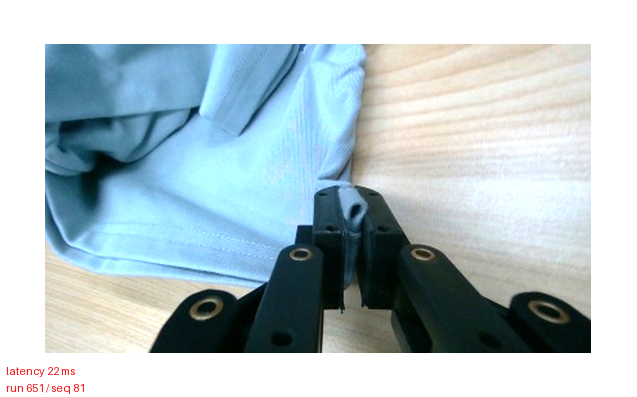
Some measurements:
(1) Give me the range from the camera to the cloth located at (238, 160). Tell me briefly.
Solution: Looks like 5.8in.
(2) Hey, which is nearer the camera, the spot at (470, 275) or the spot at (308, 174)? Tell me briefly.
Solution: The spot at (470, 275).
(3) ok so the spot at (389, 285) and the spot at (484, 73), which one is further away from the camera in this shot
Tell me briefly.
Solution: The spot at (484, 73) is further.
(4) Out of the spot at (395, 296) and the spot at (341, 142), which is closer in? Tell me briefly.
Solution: The spot at (395, 296) is closer.
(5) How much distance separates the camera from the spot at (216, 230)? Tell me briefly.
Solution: Approximately 4.7in.
